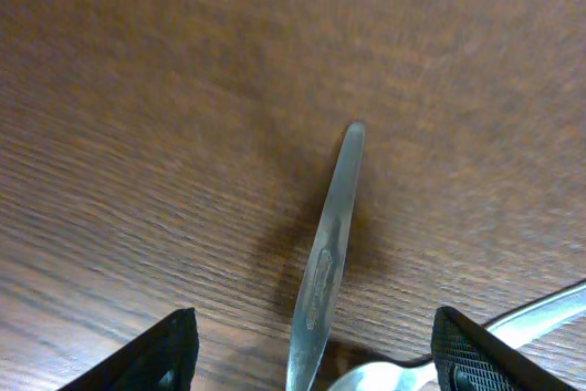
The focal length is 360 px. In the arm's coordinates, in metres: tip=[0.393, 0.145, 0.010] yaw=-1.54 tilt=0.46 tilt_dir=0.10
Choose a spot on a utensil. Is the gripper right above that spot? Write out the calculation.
Utensil: pixel (314, 309)
Spot straight below the gripper: (316, 305)
Gap right in the image ≈ -0.001 m
Gap up in the image ≈ -0.001 m
Image right, in the arm's axes = (cos(yaw), sin(yaw)) = (cos(-1.54), sin(-1.54)) = (0.031, -1.000)
Image up, in the arm's axes = (-sin(yaw), cos(yaw)) = (1.000, 0.031)
Move = gap right × image right + gap up × image up = -0.001 × (0.031, -1.000) + (-0.001) × (1.000, 0.031) = (-0.001, 0.001) m
New position = tip + move = (0.393, 0.145) + (-0.001, 0.001) = (0.392, 0.146) m
Length of the move = √((-0.001)² + 0.001²) = 0.001 m
Lined up (within 0.02 m)? 0.001 < 0.02, so yes
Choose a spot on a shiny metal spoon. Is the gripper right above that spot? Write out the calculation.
Shiny metal spoon: pixel (376, 381)
Spot straight below the gripper: (316, 305)
Gap right in the image ≈ 0.019 m
Gap up in the image ≈ -0.024 m
Image right, in the arm's axes = (cos(yaw), sin(yaw)) = (cos(-1.54), sin(-1.54)) = (0.031, -1.000)
Image up, in the arm's axes = (-sin(yaw), cos(yaw)) = (1.000, 0.031)
Move = gap right × image right + gap up × image up = 0.019 × (0.031, -1.000) + (-0.024) × (1.000, 0.031) = (-0.023, -0.020) m
New position = tip + move = (0.393, 0.145) + (-0.023, -0.020) = (0.370, 0.125) m
Length of the move = √((-0.023)² + (-0.020)²) = 0.030 m
Lined up (within 0.02 m)? 0.030 ≥ 0.02, so no
